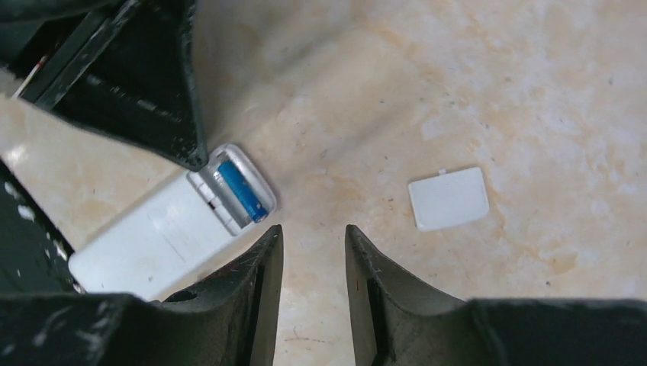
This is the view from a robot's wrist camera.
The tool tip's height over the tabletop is 7.1 cm.
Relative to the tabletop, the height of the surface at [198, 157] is 2.7 cm.
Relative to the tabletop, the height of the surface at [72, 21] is 9.2 cm.
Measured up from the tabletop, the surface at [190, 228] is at 1.7 cm.
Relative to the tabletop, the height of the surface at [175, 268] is 1.8 cm.
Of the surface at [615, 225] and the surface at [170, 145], the surface at [615, 225] is lower.
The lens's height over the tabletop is 21.5 cm.
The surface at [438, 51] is 0.0 cm above the tabletop.
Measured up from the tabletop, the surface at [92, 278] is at 1.8 cm.
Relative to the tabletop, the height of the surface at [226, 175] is 1.5 cm.
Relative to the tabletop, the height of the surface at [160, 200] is 1.7 cm.
